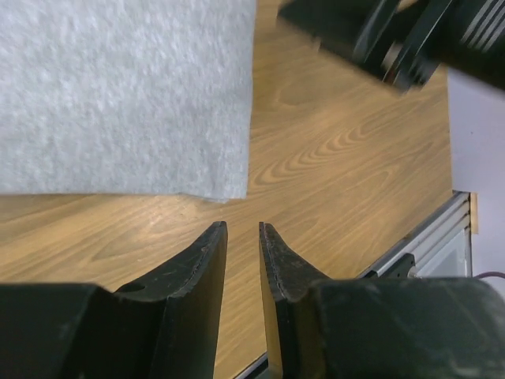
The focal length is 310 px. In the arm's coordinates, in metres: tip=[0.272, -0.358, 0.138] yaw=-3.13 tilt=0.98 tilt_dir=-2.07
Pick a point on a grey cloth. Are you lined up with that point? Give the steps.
Grey cloth: pixel (127, 95)
Where the gripper would land if lowered straight down: (157, 204)
Error right in the image ≈ -0.024 m
Error up in the image ≈ 0.081 m
Image right, in the arm's axes = (cos(yaw), sin(yaw)) = (cos(-3.13), sin(-3.13)) = (-1.000, -0.012)
Image up, in the arm's axes = (-sin(yaw), cos(yaw)) = (0.012, -1.000)
Move = error right × image right + error up × image up = -0.024 × (-1.000, -0.012) + 0.081 × (0.012, -1.000) = (0.025, -0.081) m
Goal = tip + move = (0.272, -0.358) + (0.025, -0.081) = (0.297, -0.439) m
Distance to move = √(0.025² + (-0.081)²) = 0.085 m
Lined up (within 0.02 m)? 0.085 ≥ 0.02, so no
